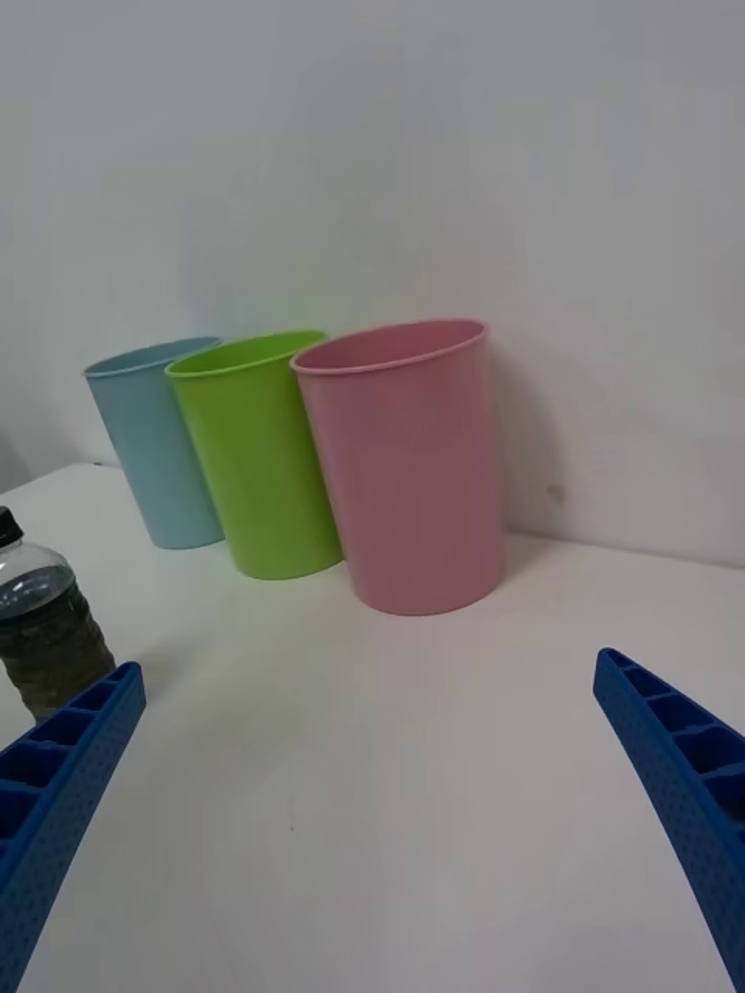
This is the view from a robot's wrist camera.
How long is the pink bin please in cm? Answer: 26.6 centimetres
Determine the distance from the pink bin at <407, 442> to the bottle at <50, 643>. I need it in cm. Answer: 29.3 centimetres
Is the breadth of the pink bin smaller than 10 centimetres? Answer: nope
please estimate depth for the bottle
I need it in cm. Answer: 42.8 centimetres
